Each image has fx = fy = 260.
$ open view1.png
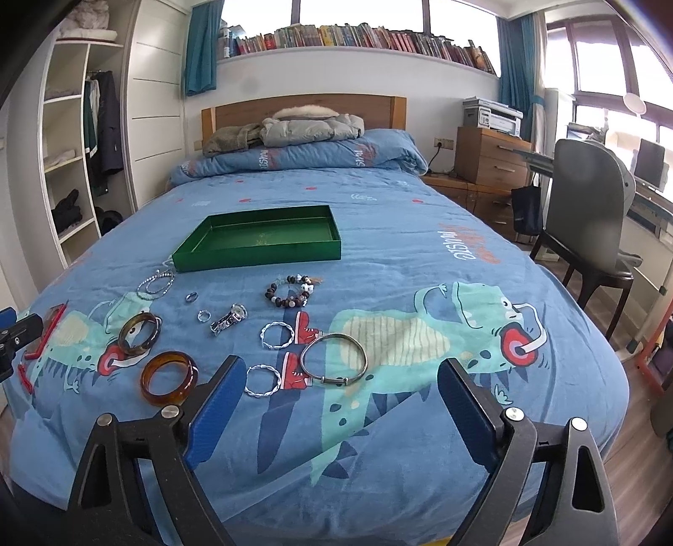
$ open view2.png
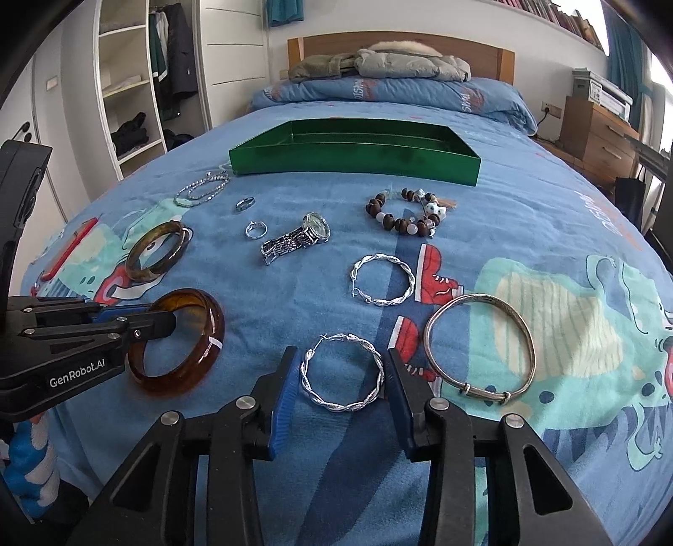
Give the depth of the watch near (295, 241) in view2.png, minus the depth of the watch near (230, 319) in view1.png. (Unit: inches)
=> -4.7 inches
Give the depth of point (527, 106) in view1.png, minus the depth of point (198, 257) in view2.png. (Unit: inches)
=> 43.2 inches
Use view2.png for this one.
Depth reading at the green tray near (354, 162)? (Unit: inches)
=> 10.2 inches
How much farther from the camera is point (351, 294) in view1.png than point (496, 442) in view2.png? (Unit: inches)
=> 11.5 inches
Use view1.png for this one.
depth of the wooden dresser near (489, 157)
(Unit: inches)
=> 56.1 inches
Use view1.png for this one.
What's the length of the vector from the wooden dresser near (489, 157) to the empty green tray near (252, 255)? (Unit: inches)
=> 69.5 inches
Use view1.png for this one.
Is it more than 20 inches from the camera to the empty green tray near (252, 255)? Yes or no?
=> no
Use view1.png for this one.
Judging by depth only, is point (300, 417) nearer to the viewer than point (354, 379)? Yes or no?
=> yes
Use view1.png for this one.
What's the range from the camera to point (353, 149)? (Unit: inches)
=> 51.9 inches
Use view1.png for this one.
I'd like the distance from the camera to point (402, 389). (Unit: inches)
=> 9.2 inches
